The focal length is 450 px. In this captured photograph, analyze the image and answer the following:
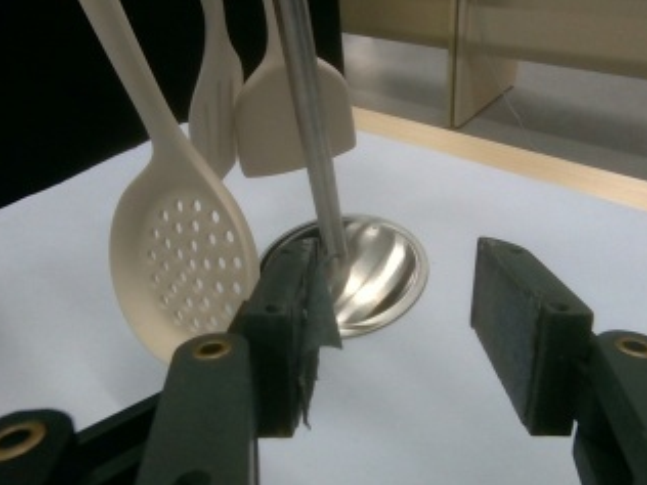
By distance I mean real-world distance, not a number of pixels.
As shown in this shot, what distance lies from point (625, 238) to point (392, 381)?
245 millimetres

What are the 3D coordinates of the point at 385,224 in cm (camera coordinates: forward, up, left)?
(40.8, 1.7, -5.8)

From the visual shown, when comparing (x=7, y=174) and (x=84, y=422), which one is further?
(x=7, y=174)

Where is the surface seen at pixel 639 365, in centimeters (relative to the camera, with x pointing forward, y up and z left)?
(6.0, -1.8, -4.5)

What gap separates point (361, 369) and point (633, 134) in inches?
77.41

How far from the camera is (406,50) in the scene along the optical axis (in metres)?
2.582

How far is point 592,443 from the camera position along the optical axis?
6.5 cm

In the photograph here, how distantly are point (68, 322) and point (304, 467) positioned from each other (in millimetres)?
236

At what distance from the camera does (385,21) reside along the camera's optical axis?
176.6cm

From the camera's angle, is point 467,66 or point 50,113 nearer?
point 50,113

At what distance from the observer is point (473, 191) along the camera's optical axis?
444 mm

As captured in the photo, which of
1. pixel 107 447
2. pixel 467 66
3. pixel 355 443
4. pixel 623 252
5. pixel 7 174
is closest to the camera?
pixel 107 447

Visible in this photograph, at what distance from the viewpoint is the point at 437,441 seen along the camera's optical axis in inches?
10.13

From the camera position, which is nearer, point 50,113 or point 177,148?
point 177,148

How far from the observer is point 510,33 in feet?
5.102

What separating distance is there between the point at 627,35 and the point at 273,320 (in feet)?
5.555

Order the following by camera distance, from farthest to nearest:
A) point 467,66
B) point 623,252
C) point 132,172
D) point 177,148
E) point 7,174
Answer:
point 467,66 > point 7,174 > point 132,172 > point 623,252 > point 177,148

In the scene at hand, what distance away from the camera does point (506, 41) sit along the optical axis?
1.579 meters

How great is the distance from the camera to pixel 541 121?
1.908m

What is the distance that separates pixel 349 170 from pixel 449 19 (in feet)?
4.622

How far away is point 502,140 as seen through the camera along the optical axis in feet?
5.983

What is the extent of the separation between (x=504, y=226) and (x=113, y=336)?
34.2cm

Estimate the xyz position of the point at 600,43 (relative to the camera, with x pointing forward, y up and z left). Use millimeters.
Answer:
(1369, 645, -900)
